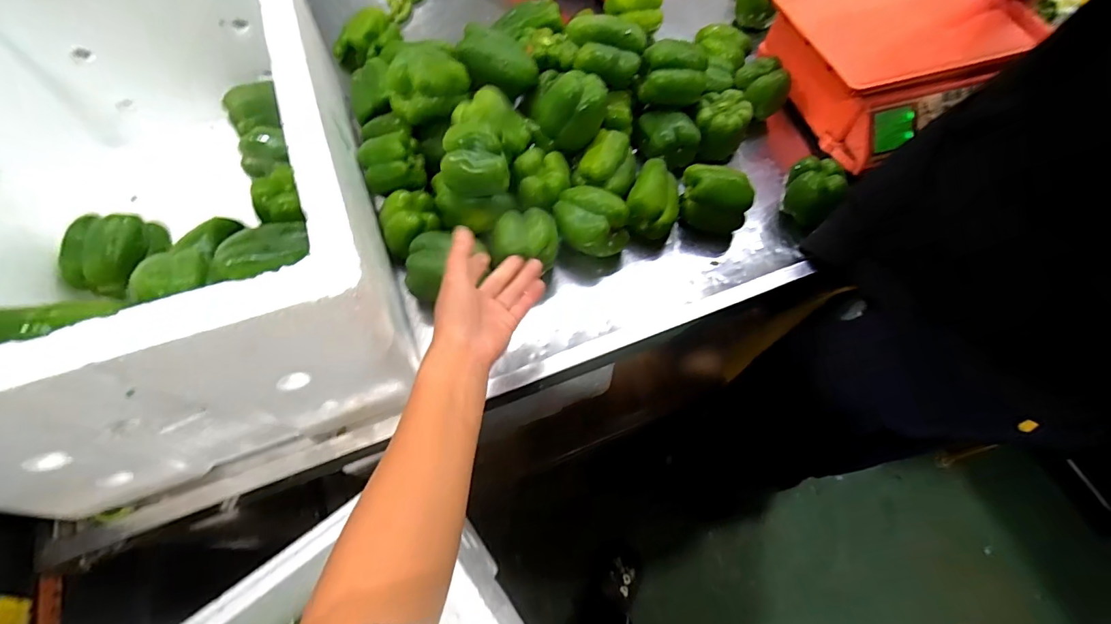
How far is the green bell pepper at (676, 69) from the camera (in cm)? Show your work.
Edges: (639, 78), (707, 78)
Physical span ≈ 9.2 cm
Span in pixels = 707 - 639 = 68 px
Focal length ≈ 490 px
Distance from the camera = focal length · physical span / span in pixels = 490 · 9.2 / 68 = 66.3 cm
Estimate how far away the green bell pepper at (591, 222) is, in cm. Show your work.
Edges: (552, 212), (628, 212)
Physical span ≈ 9.4 cm
Span in pixels = 628 - 552 = 76 px
Distance from the camera = focal length · physical span / span in pixels = 490 · 9.4 / 76 = 60.6 cm
